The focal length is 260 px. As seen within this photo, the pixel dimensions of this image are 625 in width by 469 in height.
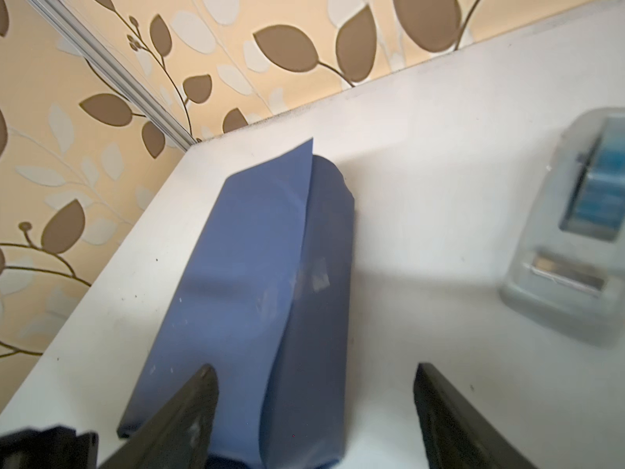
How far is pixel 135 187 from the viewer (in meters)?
0.655

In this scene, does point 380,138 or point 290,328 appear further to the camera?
point 380,138

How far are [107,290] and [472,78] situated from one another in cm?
63.7

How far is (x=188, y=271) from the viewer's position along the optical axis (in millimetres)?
222

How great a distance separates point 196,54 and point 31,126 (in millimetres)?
347

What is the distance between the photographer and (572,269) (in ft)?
0.404

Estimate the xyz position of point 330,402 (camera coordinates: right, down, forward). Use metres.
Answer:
(0.011, 0.099, 0.167)

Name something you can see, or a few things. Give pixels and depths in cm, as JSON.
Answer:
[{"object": "grey tape dispenser", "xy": [590, 227], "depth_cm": 13.3}]

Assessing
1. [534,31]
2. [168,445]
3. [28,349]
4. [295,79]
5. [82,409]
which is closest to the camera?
[168,445]

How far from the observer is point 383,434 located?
0.532ft

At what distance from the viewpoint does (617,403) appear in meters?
0.120

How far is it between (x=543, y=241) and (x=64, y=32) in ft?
2.792

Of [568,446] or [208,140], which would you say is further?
[208,140]

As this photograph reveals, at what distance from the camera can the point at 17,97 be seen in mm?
496

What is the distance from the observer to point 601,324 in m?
0.123

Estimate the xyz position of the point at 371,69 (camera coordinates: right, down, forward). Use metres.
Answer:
(0.095, -0.248, 0.414)

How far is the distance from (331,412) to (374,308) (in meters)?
0.074

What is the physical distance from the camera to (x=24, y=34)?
0.500 metres
